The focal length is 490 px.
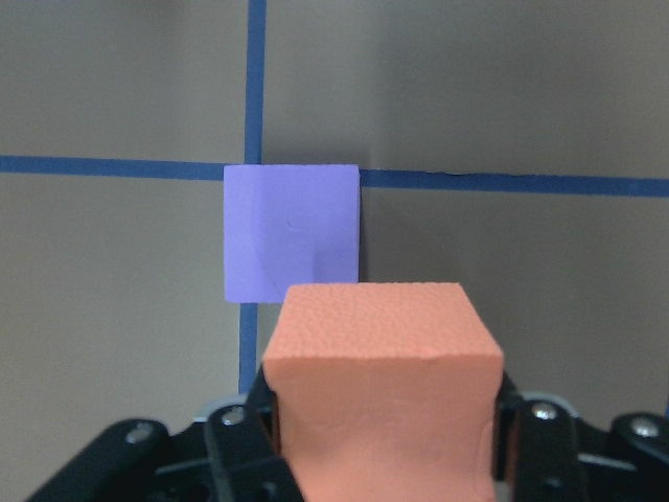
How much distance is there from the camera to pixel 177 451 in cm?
10.4

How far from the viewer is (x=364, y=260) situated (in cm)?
27.7

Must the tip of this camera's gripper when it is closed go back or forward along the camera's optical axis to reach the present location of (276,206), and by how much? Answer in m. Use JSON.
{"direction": "forward", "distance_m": 0.054}

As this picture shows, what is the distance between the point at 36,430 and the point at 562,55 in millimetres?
375

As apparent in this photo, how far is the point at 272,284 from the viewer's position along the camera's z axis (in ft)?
0.71

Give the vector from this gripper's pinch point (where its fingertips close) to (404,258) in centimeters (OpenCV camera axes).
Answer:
(2.3, -3.3, 11.6)

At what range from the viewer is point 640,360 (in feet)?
0.89

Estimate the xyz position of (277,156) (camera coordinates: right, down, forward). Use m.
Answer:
(-0.037, -0.052, 0.275)

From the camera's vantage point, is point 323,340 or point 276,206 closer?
point 323,340

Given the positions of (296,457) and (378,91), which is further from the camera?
(378,91)

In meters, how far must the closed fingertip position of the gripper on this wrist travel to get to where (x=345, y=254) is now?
0.07

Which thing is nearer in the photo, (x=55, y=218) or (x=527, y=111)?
(x=527, y=111)

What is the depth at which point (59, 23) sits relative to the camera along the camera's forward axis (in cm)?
27.7

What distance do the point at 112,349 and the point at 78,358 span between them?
0.86 inches

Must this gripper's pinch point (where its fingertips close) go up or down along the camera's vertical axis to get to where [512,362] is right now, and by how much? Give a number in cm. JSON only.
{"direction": "down", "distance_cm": 2.5}

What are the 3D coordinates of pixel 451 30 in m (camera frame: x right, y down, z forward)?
(0.058, -0.118, 0.264)

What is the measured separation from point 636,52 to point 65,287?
34.6cm

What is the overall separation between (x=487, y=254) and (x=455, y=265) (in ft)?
0.06

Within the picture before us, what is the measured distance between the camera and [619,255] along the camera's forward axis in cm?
26.8

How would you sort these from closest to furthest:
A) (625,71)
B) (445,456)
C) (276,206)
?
(445,456) < (276,206) < (625,71)

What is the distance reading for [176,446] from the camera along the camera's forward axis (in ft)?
0.35

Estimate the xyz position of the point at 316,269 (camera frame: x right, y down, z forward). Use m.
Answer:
(-0.012, 0.009, 0.214)

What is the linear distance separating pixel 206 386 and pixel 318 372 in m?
0.19

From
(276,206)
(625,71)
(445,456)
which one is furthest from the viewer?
(625,71)

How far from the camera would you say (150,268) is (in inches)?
11.24

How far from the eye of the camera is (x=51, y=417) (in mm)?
296

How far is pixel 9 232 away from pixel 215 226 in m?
0.12
